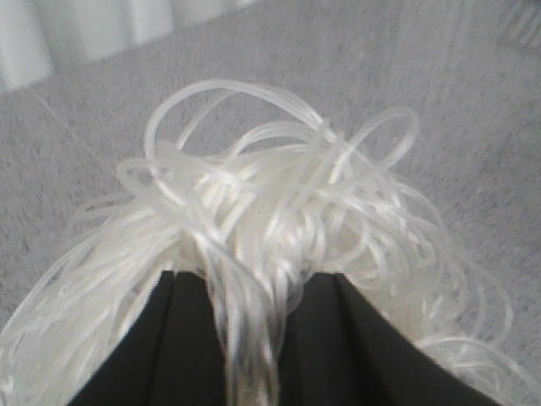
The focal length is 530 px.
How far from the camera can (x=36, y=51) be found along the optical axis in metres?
0.465

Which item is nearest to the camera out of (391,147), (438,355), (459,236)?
(438,355)

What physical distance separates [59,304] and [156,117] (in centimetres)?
25.7

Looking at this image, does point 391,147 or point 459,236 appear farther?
point 391,147

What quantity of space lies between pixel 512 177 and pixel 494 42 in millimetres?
211

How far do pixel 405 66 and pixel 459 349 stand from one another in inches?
11.86

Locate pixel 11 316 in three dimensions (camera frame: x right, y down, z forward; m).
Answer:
(-0.144, 0.063, 0.297)

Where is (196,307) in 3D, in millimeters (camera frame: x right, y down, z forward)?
(-14, 19, 99)

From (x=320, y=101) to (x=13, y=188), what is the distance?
0.252 meters

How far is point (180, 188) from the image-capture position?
125 millimetres

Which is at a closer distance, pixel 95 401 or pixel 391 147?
pixel 95 401

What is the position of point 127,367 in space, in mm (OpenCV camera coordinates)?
(-21, 24, 80)

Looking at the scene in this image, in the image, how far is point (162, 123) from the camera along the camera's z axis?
434 millimetres

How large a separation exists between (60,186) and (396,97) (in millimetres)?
285

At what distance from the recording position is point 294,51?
0.526 metres

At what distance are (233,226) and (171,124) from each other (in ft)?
1.082

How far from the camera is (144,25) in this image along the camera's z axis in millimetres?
526

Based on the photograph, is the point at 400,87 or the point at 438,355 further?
the point at 400,87

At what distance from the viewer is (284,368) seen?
0.316 feet

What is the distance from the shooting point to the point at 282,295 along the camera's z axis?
0.109 m

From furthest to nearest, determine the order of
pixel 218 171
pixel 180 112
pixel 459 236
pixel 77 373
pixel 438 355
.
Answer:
1. pixel 180 112
2. pixel 459 236
3. pixel 438 355
4. pixel 77 373
5. pixel 218 171

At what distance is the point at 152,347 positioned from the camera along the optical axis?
85 millimetres

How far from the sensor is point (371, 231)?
0.128m
